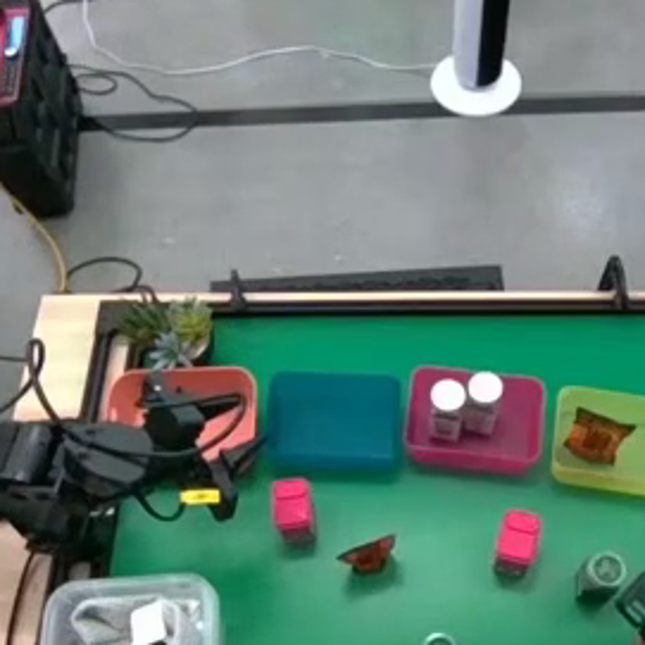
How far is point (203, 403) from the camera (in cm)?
84.9
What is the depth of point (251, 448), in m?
0.844
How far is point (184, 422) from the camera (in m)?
0.752
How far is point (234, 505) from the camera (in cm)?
79.5
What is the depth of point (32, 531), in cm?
88.8
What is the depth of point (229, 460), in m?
0.807
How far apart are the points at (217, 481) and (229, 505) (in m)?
0.028
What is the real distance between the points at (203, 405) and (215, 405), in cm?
1.6
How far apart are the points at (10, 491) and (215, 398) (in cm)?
23.0
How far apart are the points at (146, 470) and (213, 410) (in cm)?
11.8
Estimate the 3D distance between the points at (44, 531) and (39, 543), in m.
0.034
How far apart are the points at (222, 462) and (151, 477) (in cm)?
7.4
